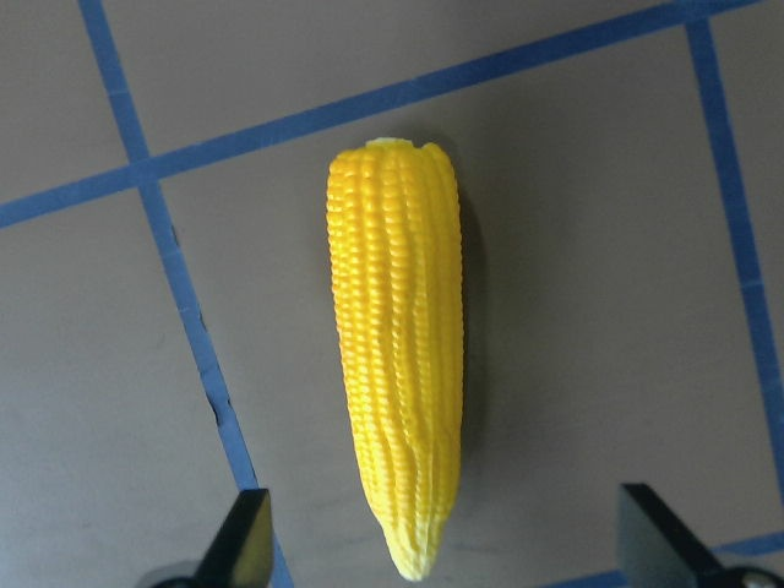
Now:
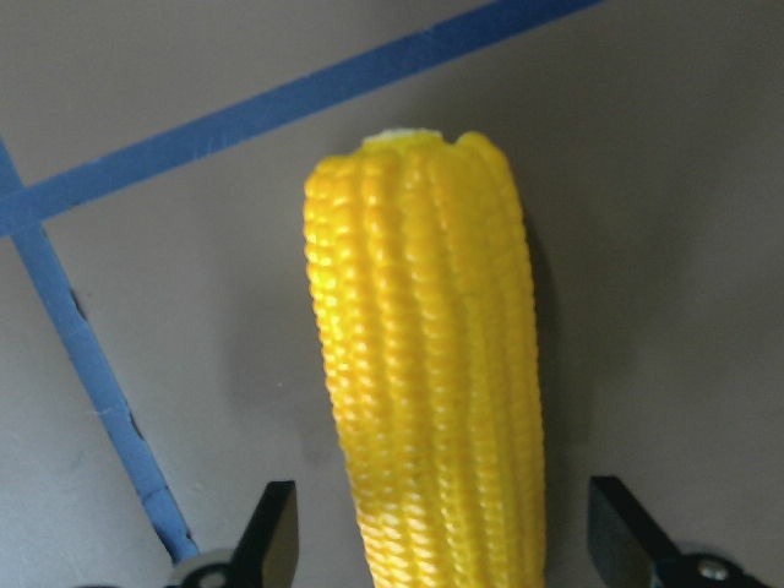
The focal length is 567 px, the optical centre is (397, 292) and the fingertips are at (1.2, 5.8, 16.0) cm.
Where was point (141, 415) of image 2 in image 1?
[207, 315]
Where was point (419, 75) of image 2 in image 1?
[406, 106]
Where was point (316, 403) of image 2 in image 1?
[322, 315]
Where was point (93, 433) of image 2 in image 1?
[173, 324]
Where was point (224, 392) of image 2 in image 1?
[263, 303]
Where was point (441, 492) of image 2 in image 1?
[394, 351]
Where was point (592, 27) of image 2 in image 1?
[515, 85]
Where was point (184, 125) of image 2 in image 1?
[257, 126]
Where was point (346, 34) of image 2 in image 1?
[363, 78]
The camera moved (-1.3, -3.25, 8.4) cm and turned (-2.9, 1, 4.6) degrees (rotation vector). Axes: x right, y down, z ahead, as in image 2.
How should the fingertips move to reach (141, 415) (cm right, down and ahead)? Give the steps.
Match in image 1: (207, 315)
Lens distortion: small
With the camera's turn undone = (207, 315) rotated by (2.9, -1, -4.6) degrees = (198, 302)
Parallax in y = 302 - 415 = -113 px
Pixels from centre = 302 - 292 = 10 px
Depth = (focal length · move down - pixels from centre · move ahead) / parallax = (567 · (-3.25) - 10 · 8.4) / (-113) = (-1842.75 - 84) / (-113) = -1926.75 / (-113) = 17.1 cm
Right of the camera = (x - centre x) · depth / focal length = (141 - 397) · 17.1 / 567 = -7.7 cm
Down from the camera = (y - centre y) · depth / focal length = (415 - 292) · 17.1 / 567 = 3.7 cm
From the fingertips = (right, down, depth) - fingertips = (-7.7, 3.7, 17.1) - (1.2, 5.8, 16.0) = (-8.9, -2.1, 1.1) cm
Would the fingertips close on that exact spot? no
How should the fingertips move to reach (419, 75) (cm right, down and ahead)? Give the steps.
Match in image 1: (406, 106)
Lens distortion: small
With the camera's turn undone = (406, 106) rotated by (2.9, -1, -4.6) degrees = (380, 74)
Parallax in x = 380 - 419 = -39 px
Pixels from centre = 380 - 397 = -17 px
Depth = (focal length · move right - pixels from centre · move ahead) / parallax = (567 · (-1.3) - (-17) · 8.4) / (-39) = (-737.1 - (-142.8)) / (-39) = -594.3 / (-39) = 15.2 cm
Right of the camera = (x - centre x) · depth / focal length = (419 - 397) · 15.2 / 567 = 0.6 cm
Down from the camera = (y - centre y) · depth / focal length = (75 - 292) · 15.2 / 567 = -5.8 cm
From the fingertips = (right, down, depth) - fingertips = (0.6, -5.8, 15.2) - (1.2, 5.8, 16.0) = (-0.6, -11.6, -0.8) cm
Would the fingertips close on that exact spot? no
